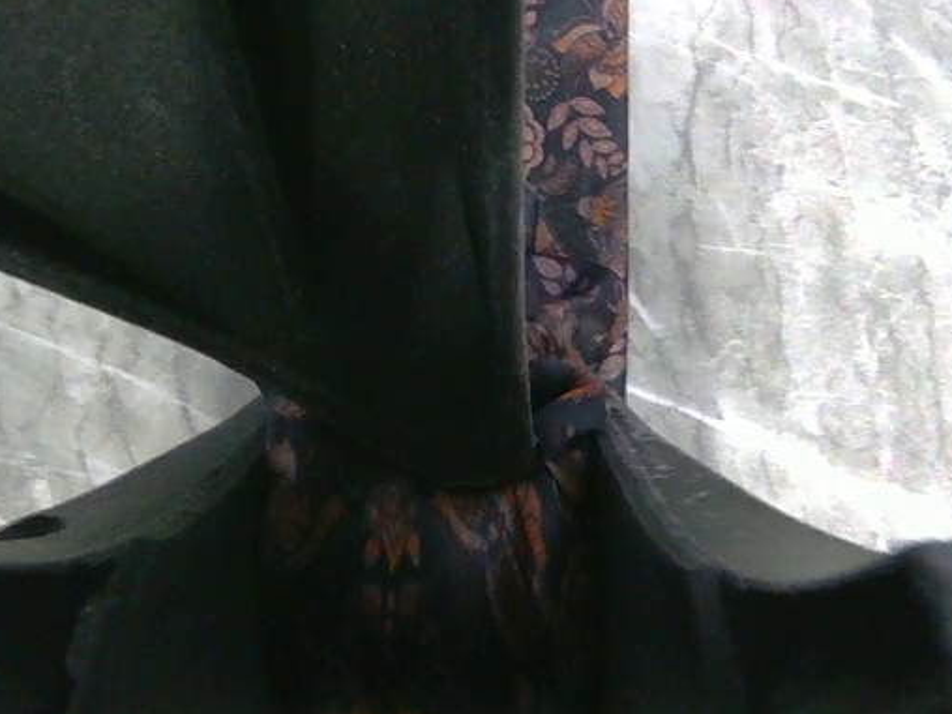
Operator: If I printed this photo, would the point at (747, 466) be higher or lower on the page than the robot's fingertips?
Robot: lower
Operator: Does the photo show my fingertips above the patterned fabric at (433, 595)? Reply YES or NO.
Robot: YES
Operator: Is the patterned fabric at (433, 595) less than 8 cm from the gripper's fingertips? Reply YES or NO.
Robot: YES
